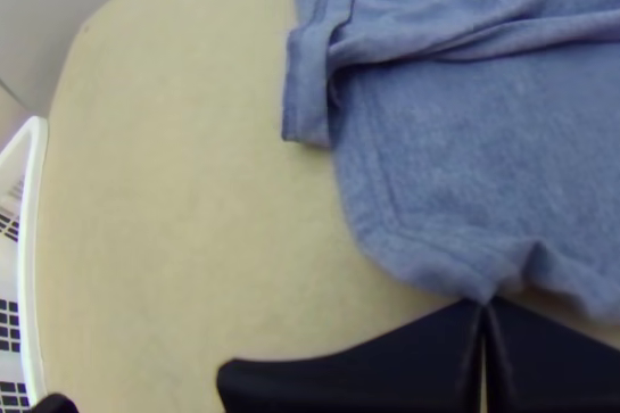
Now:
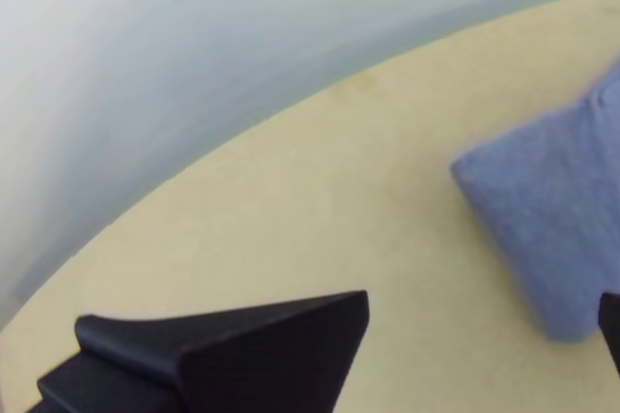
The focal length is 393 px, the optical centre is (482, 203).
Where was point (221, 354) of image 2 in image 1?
on the gripper
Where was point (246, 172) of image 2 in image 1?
out of view
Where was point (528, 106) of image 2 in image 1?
out of view
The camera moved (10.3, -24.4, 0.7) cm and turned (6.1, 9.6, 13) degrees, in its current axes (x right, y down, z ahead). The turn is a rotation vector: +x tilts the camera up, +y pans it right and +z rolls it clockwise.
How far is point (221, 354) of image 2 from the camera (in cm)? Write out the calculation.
In image 1: it moves with the camera, so can't triangulate
Depth ≈ 4.7 cm
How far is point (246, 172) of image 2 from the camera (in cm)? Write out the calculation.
In image 1: out of view, so can't triangulate
Depth ≈ 28.0 cm
